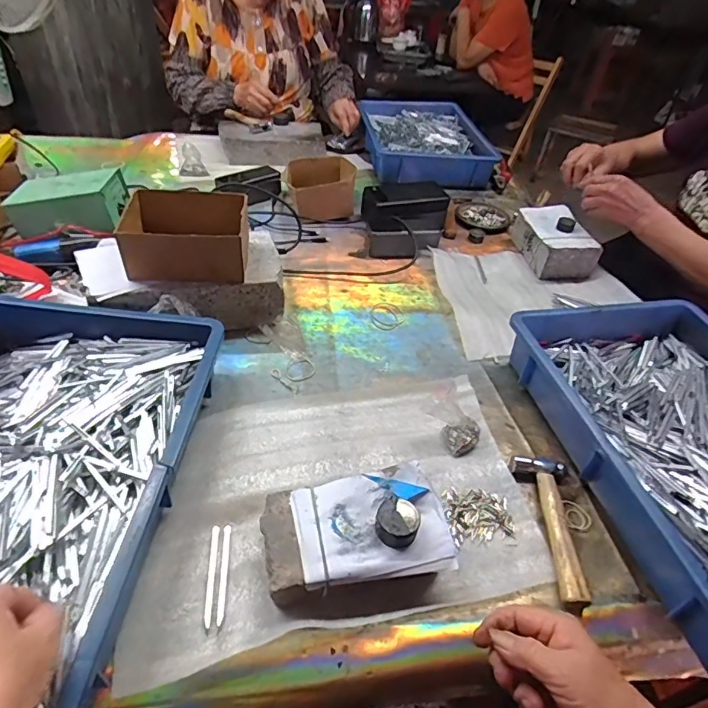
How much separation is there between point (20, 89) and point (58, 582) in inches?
71.87

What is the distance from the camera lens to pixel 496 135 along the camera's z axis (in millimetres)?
2213

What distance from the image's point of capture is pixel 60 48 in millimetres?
1418

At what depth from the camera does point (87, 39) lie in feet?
4.593

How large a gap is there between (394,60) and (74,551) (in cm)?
205.2

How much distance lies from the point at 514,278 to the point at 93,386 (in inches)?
25.61

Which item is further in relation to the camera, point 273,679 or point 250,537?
point 250,537

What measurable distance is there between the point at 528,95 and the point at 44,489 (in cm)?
206.1

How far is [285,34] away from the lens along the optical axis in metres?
1.199

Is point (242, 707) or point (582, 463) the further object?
point (582, 463)

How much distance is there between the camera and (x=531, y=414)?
0.603m

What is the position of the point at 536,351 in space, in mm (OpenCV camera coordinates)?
(220, -3, 574)

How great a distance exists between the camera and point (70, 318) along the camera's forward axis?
1.846ft

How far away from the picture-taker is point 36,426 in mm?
467

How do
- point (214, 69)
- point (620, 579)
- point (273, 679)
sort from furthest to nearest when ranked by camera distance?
point (214, 69)
point (620, 579)
point (273, 679)

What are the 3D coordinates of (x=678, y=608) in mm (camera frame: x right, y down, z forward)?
(277, 218, 407)

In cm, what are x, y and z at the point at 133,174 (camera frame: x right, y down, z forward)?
(-46.2, -37.4, 99.4)

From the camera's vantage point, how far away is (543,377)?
571 mm

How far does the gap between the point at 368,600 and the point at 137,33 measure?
1752 mm

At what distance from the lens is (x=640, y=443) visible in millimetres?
520

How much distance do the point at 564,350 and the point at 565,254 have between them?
215 millimetres

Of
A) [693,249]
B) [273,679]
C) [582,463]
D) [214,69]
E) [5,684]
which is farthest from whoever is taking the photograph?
[214,69]

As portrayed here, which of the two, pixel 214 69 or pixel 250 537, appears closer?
pixel 250 537
